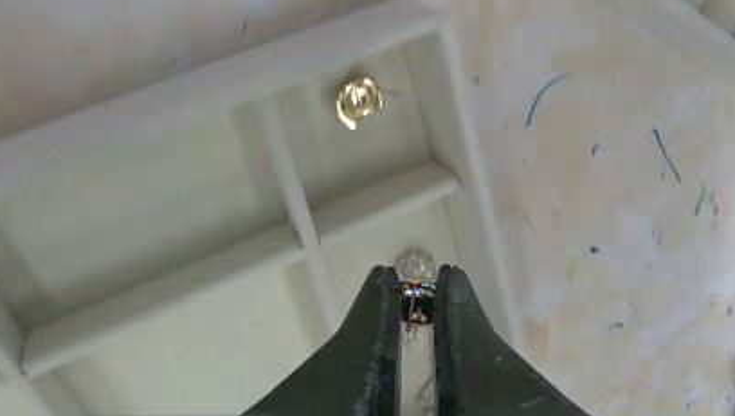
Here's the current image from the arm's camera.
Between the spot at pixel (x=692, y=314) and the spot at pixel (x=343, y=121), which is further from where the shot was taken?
The spot at pixel (x=692, y=314).

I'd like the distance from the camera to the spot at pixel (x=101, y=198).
188 mm.

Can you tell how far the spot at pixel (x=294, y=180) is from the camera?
185 mm.

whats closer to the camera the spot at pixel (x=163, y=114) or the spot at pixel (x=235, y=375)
The spot at pixel (x=163, y=114).

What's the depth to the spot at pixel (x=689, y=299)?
277 mm.

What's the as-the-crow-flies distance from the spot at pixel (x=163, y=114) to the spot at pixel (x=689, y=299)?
200 mm.

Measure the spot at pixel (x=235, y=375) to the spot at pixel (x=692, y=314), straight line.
168 mm.

